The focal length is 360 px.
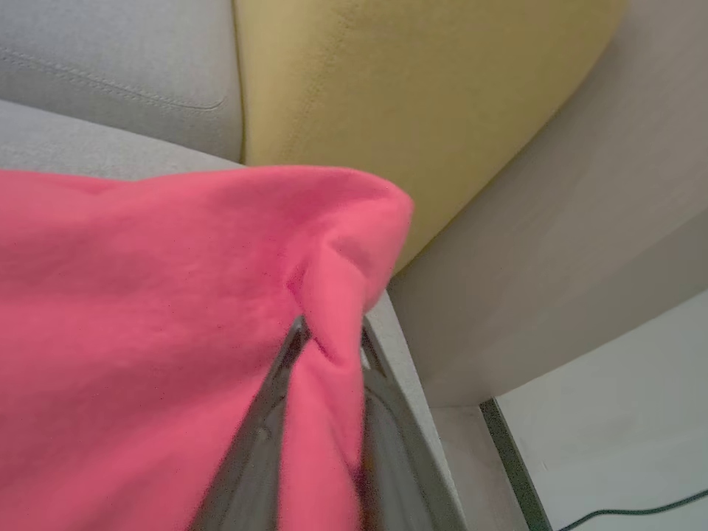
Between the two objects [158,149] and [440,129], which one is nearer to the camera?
[158,149]

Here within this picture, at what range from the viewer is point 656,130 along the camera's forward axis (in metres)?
0.388

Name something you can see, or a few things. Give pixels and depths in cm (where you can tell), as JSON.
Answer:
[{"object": "cable", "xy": [664, 508]}, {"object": "garment", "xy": [74, 310]}, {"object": "beige wall panel", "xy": [591, 220], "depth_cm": 43.2}]

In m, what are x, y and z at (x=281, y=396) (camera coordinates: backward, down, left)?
(-0.071, 0.027, 0.015)

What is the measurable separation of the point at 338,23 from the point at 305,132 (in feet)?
0.342

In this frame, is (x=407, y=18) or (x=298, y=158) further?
(x=298, y=158)

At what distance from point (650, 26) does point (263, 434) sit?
21.30 inches

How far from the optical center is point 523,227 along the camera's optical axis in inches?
19.19

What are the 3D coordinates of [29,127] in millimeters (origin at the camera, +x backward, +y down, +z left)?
(-224, -92, 213)

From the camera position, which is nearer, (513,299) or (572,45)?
(572,45)

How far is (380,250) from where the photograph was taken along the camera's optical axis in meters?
0.107

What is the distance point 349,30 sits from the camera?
1.116 ft

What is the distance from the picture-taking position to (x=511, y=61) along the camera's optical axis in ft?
1.242

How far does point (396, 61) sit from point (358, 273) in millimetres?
323

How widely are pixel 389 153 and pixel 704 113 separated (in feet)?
0.963

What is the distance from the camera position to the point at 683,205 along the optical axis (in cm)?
36.8

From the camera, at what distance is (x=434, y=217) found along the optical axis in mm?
543

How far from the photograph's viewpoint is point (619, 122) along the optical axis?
0.414 meters
